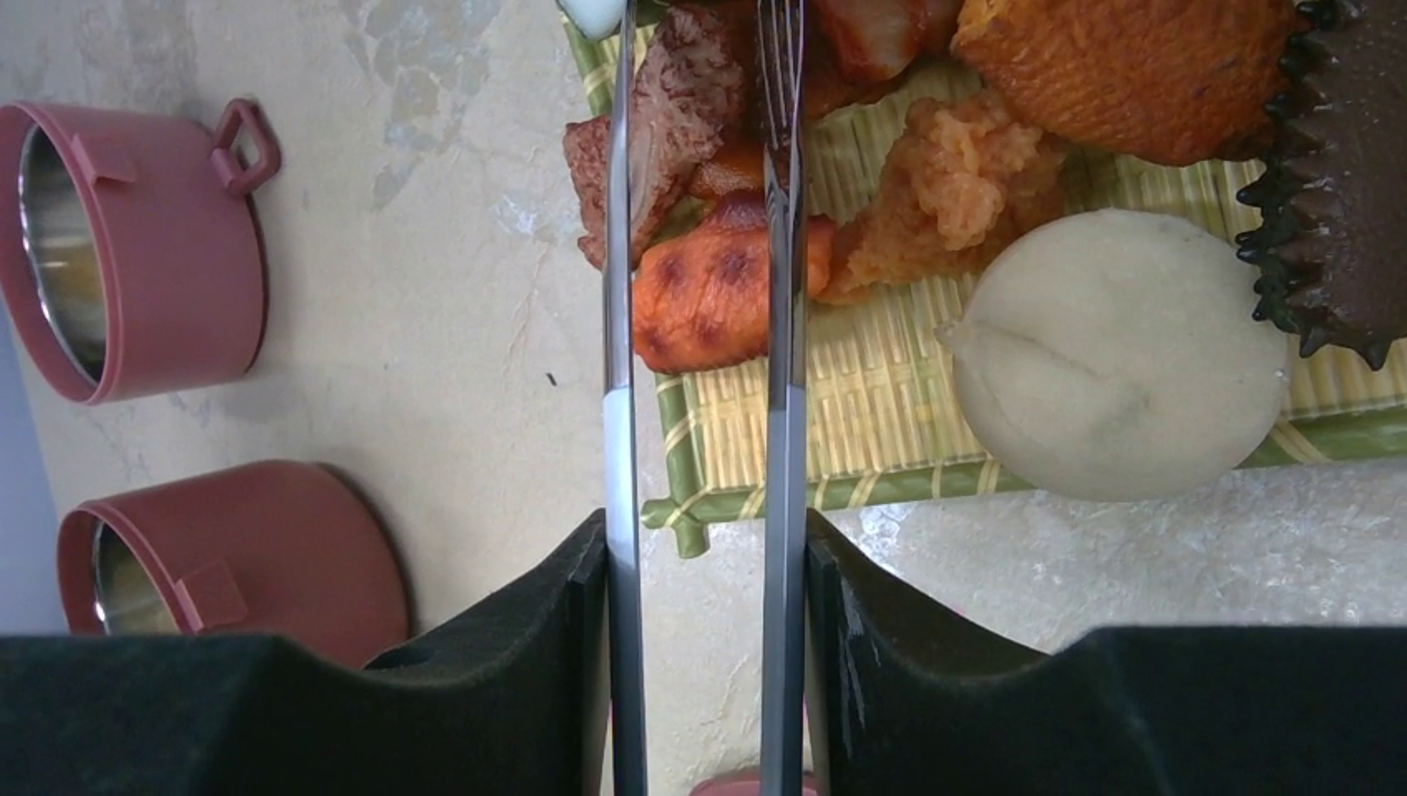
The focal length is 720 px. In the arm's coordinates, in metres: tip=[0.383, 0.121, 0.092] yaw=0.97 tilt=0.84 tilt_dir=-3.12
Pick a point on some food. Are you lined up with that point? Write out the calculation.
Food: pixel (1115, 357)
Going straight down, the gripper lands at: (835, 470)
Error right in the image ≈ 0.069 m
Error up in the image ≈ 0.037 m
Image right, in the arm's axes = (cos(yaw), sin(yaw)) = (cos(0.97), sin(0.97)) = (0.565, 0.825)
Image up, in the arm's axes = (-sin(yaw), cos(yaw)) = (-0.825, 0.565)
Move = error right · image right + error up · image up = 0.069 · (0.565, 0.825) + 0.037 · (-0.825, 0.565) = (0.008, 0.078) m
Goal = tip + move = (0.383, 0.121) + (0.008, 0.078) = (0.391, 0.199) m
Distance to move = √(0.008² + 0.078²) = 0.078 m
Lined up (within 0.02 m)? 0.078 ≥ 0.02, so no
